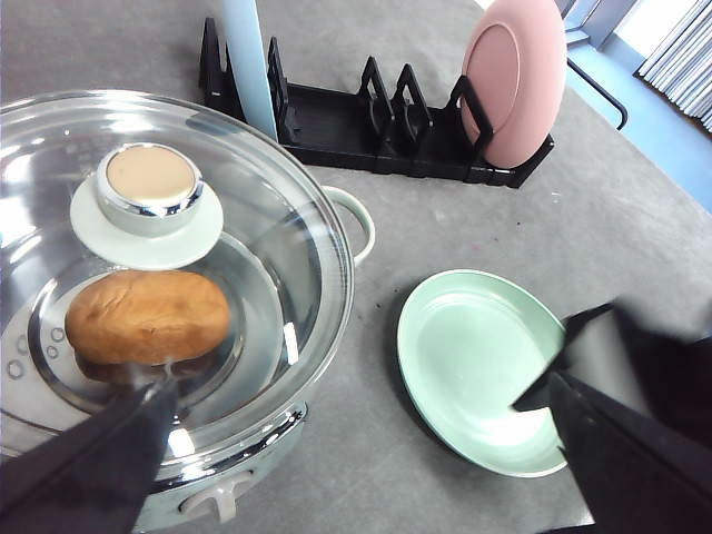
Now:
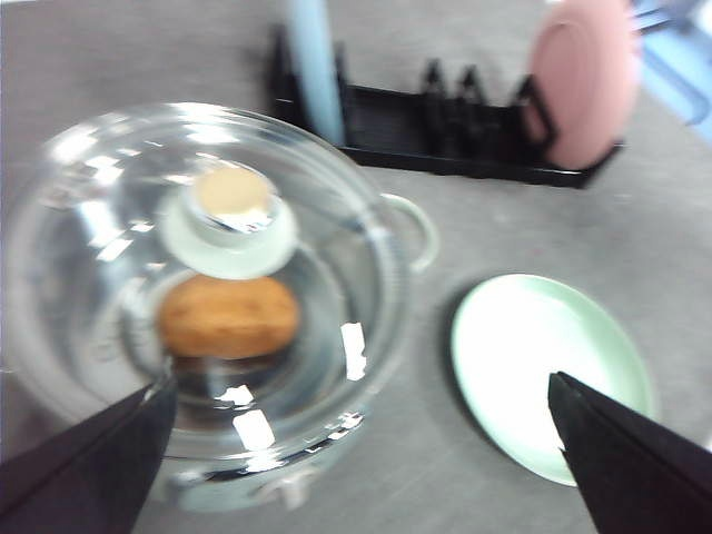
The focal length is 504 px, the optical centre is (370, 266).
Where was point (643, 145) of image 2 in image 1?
[572, 147]
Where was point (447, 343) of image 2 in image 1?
[391, 341]
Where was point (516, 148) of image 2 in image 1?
[453, 148]
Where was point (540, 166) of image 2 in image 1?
[475, 165]
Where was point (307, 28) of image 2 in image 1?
[235, 15]
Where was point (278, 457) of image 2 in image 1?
[210, 463]
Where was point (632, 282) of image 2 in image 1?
[567, 276]
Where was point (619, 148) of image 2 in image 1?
[549, 148]
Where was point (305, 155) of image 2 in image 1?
[234, 144]
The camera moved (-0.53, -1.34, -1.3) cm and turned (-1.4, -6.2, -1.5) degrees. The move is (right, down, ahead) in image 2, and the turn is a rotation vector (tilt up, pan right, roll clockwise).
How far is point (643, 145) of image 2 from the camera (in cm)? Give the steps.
Match in image 1: (572, 147)
Lens distortion: small
Without the rotation = (572, 147) rotated by (1.4, 6.2, 1.5) degrees = (643, 134)
Shift in y = 134 − 145 = -11 px
Pixels from centre = 134 − 266 = -132 px
Depth = (focal length × move down − pixels from centre × move ahead) ÷ shift = (504 × (-1.34) − (-132) × (-1.3)) ÷ (-11) = (-675.36 − 171.6) ÷ (-11) = -846.96 ÷ (-11) = 77.0 cm
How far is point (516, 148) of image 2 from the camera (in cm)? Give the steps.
Match in image 1: (453, 148)
Lens distortion: small
Without the rotation = (453, 148) rotated by (1.4, 6.2, 1.5) degrees = (514, 135)
Shift in y = 135 − 148 = -13 px
Pixels from centre = 135 − 266 = -131 px
Depth = (focal length × move down − pixels from centre × move ahead) ÷ shift = (504 × (-1.34) − (-131) × (-1.3)) ÷ (-13) = (-675.36 − 170.3) ÷ (-13) = -845.66 ÷ (-13) = 65.1 cm
